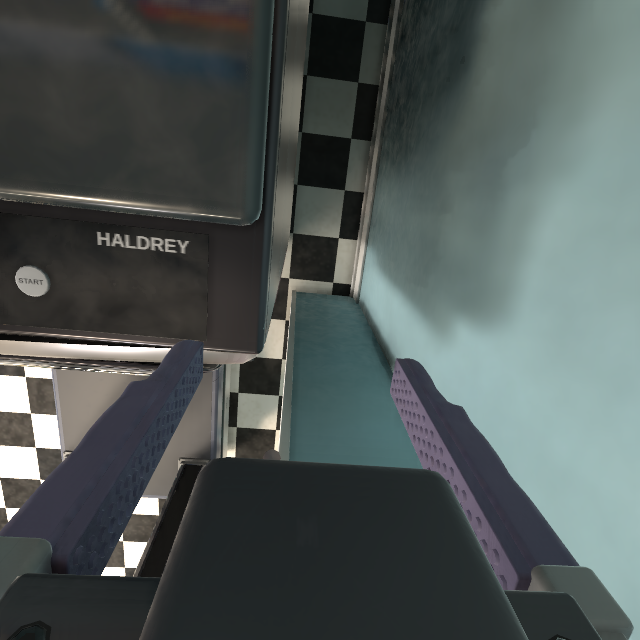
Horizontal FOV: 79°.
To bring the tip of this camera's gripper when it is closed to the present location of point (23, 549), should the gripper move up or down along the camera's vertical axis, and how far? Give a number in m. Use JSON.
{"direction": "down", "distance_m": 0.017}

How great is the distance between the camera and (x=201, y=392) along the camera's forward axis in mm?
1171

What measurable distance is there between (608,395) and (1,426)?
1.875m

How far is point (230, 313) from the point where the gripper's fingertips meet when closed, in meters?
0.210

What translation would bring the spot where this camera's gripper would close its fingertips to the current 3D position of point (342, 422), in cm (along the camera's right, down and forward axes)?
(4.4, 14.2, 45.0)

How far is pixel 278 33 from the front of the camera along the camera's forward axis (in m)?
0.293

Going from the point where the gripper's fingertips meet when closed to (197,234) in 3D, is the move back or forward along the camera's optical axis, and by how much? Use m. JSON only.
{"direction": "forward", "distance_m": 0.168}

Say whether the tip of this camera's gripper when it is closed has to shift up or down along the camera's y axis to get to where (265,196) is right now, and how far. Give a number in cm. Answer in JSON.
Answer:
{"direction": "up", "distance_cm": 12.5}

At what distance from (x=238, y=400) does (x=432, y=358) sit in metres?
1.032

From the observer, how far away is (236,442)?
153.8cm

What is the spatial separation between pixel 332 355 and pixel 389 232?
337 mm

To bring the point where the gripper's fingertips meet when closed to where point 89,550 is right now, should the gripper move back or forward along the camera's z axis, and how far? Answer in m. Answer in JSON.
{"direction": "back", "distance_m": 0.093}

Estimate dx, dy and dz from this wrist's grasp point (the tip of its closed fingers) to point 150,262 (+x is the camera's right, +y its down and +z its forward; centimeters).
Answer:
(-14.0, -7.1, 17.4)

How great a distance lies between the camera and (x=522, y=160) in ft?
1.320

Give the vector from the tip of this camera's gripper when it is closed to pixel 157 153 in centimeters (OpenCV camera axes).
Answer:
(-11.0, -14.2, 11.8)

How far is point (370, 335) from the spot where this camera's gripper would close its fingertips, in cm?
85.7

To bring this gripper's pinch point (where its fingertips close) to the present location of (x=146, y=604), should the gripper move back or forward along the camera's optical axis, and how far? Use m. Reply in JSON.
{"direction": "back", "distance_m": 0.116}

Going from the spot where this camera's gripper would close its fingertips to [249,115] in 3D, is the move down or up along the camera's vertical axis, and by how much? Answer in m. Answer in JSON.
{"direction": "up", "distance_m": 0.168}

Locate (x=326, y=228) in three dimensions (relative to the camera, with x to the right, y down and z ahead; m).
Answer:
(0.021, -0.302, 1.286)

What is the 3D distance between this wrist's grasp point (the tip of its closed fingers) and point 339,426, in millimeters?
463
